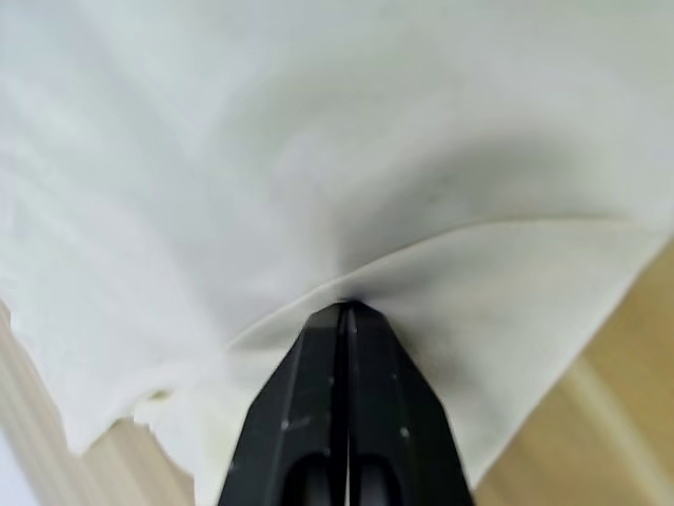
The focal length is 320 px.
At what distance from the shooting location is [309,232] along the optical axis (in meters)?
0.09

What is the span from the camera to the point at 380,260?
84mm

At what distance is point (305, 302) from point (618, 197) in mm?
79

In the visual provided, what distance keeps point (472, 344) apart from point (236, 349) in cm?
8.1

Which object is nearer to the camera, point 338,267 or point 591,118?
point 591,118

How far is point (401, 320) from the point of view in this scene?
87 millimetres

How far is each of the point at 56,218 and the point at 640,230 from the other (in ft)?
0.77

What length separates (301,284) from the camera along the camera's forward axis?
95 millimetres

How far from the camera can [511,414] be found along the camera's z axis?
81 mm

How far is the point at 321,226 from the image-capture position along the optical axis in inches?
3.39

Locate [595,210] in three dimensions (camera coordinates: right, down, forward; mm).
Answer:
(55, -14, 69)

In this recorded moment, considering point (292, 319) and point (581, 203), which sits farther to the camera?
point (292, 319)

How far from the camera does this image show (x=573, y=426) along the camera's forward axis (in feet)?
0.27

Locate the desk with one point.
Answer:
[622,422]

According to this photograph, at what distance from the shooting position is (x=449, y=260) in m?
0.08

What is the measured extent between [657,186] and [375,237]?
0.06 metres

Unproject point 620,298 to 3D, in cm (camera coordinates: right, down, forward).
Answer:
(6.2, 0.5, 7.1)

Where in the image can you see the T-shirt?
(316,136)
